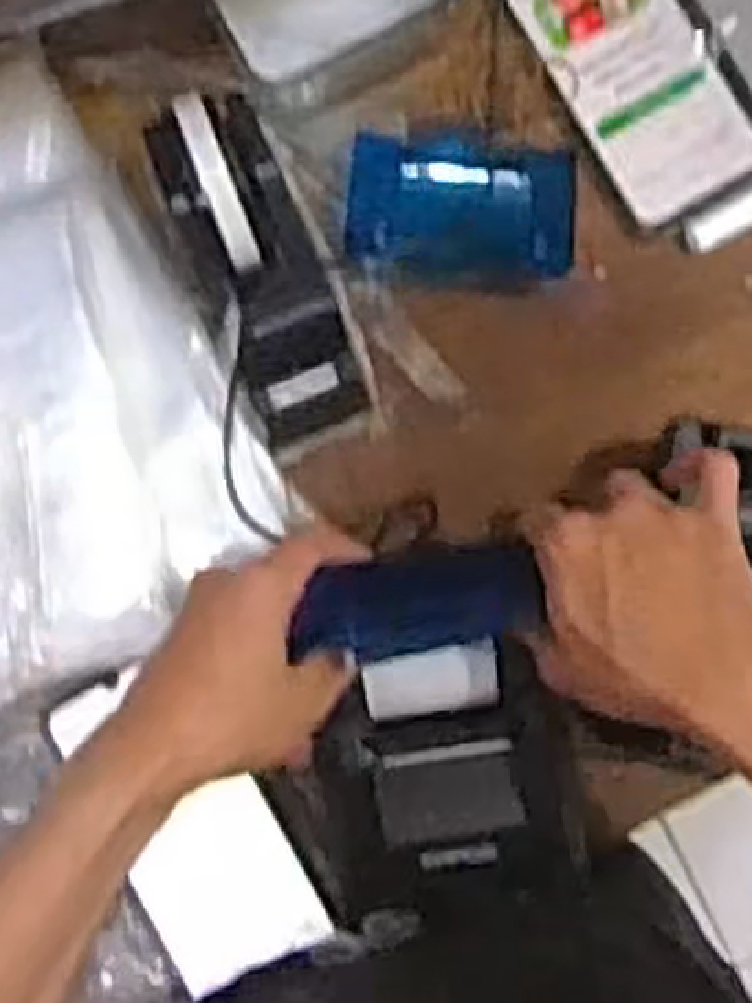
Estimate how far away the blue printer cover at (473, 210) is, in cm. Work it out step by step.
Edge pixels: (344, 199), (577, 220)
Physical span ~ 11.6 cm
Span in pixels = sqrt((577 - 344)**2 + (220 - 199)**2) = 234 px
Focal length ~ 1460 px
Depth = focal length * physical span / span in pixels = 1460 * 11.6 / 234 = 72.4 cm
